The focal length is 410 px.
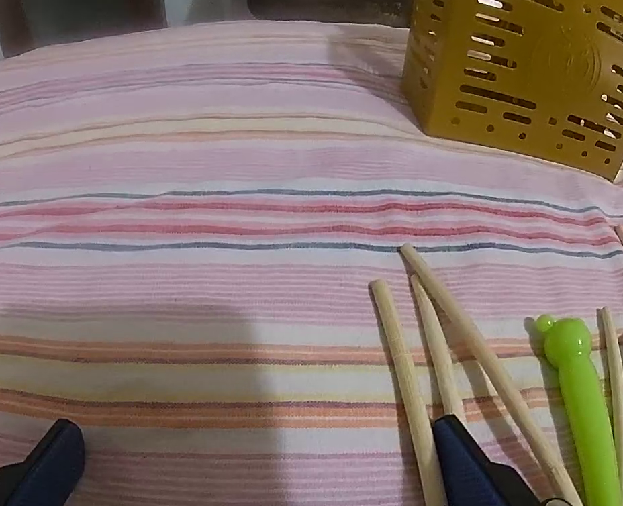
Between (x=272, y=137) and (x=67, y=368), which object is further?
(x=272, y=137)

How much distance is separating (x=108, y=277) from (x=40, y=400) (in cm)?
4.9

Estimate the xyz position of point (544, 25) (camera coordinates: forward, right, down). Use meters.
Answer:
(0.169, 0.125, -0.123)

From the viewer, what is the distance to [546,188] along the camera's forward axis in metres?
0.20

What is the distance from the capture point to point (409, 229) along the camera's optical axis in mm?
160

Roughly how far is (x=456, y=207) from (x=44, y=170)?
0.19 m

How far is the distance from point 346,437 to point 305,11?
103.0 cm

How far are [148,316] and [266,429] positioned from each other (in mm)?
52

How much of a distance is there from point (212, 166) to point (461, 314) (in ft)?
0.39

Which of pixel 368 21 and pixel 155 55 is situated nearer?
pixel 155 55

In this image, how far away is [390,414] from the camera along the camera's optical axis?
0.354 ft

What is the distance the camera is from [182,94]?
0.23 meters

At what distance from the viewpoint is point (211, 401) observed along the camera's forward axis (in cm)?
10.5

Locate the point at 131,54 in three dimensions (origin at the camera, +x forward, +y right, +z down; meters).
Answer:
(0.279, -0.134, -0.163)

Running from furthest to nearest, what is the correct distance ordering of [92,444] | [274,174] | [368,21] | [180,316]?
1. [368,21]
2. [274,174]
3. [180,316]
4. [92,444]

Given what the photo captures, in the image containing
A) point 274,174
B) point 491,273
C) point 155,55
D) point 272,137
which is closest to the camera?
point 491,273

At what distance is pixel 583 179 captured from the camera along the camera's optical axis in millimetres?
212

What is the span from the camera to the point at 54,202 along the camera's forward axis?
15.4cm

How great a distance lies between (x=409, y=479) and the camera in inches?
3.74

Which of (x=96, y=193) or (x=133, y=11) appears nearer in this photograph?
(x=96, y=193)

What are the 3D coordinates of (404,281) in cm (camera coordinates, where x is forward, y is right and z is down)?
(14.2, 3.2, 0.9)

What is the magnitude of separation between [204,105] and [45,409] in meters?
0.18

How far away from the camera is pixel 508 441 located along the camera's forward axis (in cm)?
10.4
